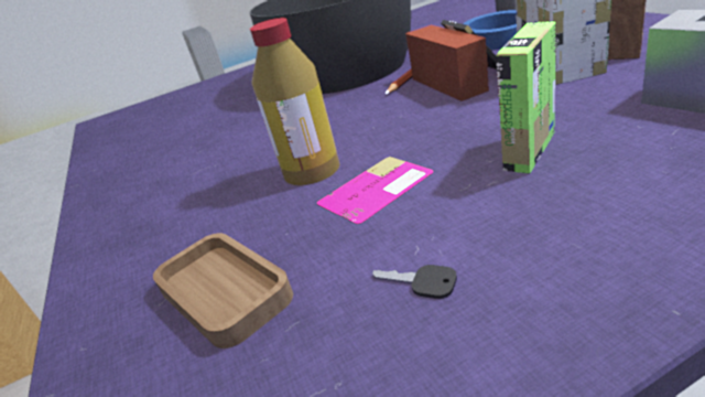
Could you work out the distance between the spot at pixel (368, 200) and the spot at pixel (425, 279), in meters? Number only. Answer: 0.109
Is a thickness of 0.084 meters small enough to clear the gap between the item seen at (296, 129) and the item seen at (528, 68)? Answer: Yes.
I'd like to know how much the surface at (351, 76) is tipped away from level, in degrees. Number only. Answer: 70
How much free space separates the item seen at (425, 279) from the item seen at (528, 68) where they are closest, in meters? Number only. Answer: 0.119
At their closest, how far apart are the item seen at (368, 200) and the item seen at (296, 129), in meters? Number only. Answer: 0.025
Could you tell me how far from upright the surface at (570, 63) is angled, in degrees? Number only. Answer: 0
